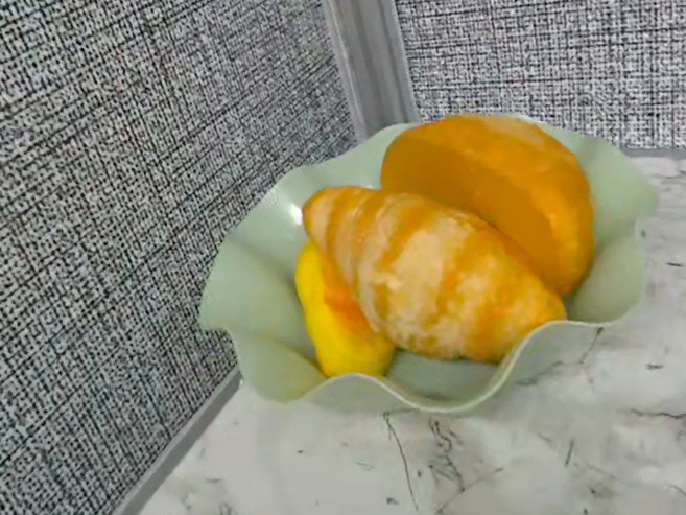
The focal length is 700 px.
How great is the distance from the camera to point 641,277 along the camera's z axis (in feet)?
0.925

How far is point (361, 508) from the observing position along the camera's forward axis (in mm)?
299

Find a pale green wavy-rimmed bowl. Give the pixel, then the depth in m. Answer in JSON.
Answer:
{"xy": [241, 286], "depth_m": 0.344}

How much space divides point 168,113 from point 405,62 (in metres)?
0.223

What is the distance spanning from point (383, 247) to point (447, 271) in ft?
0.100

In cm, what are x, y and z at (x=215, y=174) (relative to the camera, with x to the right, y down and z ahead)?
(-9.3, -5.8, 50.2)

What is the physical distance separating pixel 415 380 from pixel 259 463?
8.0 cm

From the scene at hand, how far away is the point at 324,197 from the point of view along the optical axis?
340mm

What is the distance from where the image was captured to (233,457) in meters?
0.340

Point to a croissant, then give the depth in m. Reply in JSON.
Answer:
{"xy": [426, 275], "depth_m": 0.300}

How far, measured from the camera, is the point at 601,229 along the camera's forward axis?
1.073 ft

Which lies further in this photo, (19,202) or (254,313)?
(19,202)

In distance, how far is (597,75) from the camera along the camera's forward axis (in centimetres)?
51.3

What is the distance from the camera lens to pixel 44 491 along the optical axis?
37.0cm

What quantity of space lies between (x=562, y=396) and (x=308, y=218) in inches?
5.42

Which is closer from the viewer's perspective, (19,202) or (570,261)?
(570,261)

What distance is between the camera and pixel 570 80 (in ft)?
1.718

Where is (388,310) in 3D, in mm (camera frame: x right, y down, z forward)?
(20, 20, 309)
